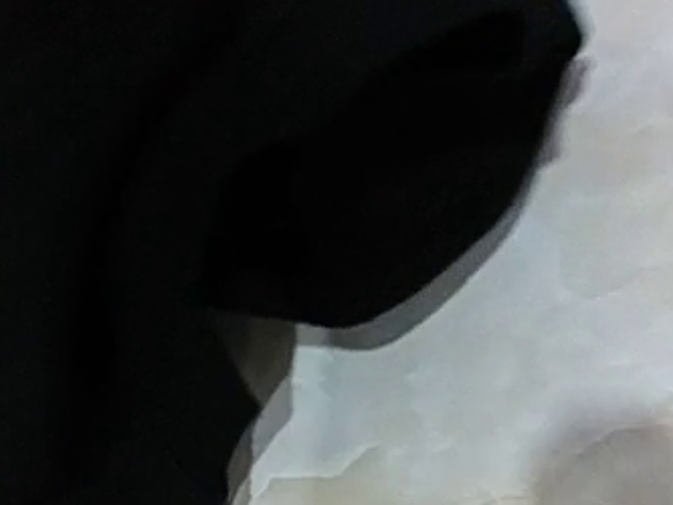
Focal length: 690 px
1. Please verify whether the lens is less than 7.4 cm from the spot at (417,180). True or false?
false
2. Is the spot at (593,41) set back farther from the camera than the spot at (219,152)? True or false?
true
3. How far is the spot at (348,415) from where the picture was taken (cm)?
around 16.0 cm
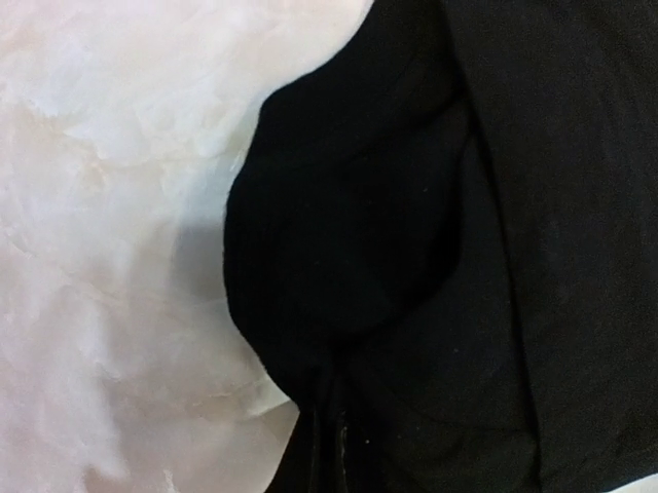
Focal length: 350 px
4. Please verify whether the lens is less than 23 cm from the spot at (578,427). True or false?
true
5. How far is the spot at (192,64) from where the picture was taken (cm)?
around 9.6 cm
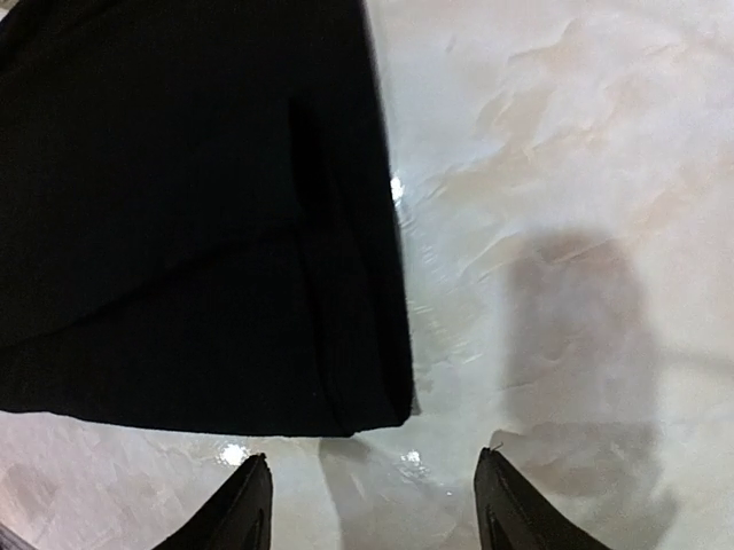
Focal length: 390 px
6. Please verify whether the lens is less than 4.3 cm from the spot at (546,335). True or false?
false
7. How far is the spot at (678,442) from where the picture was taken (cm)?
around 9.0 cm
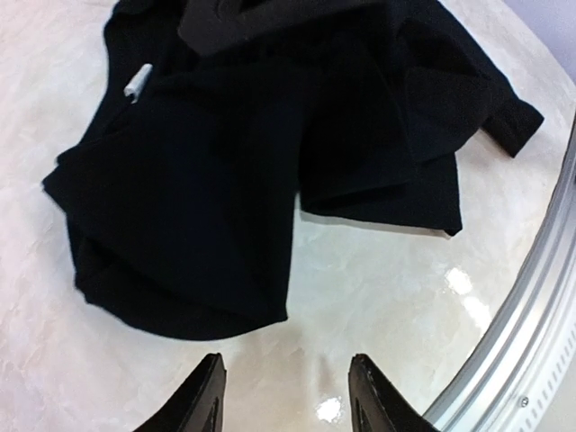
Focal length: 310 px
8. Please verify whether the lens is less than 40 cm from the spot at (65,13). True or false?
true
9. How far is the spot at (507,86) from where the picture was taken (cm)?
around 27.8 cm
